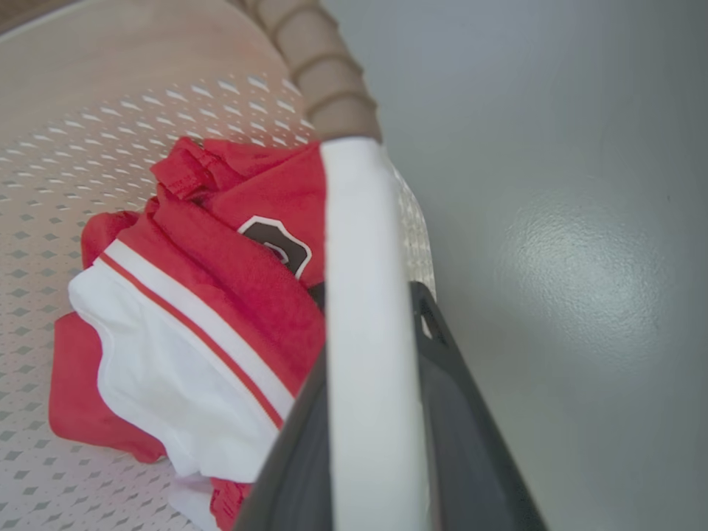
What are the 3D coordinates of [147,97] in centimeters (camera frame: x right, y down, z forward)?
(-9.0, -7.3, 15.9)

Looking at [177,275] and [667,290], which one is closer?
[177,275]

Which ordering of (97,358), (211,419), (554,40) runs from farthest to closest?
(554,40) → (97,358) → (211,419)

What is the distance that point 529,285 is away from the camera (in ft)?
0.822

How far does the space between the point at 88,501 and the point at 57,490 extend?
0.056 feet

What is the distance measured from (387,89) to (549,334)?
0.218 metres

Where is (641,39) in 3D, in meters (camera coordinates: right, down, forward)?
(0.194, -0.153, 0.223)

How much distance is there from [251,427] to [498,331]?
18.1cm

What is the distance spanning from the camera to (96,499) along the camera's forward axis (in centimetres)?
19.2

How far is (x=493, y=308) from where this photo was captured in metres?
0.252

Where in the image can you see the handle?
(355,257)

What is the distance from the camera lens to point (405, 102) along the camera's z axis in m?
0.271

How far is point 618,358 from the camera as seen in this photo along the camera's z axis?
230 millimetres

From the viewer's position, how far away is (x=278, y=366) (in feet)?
0.476

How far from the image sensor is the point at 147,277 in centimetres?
15.8

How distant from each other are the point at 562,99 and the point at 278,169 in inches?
8.38

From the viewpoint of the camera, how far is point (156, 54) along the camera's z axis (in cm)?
13.8

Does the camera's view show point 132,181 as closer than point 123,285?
No
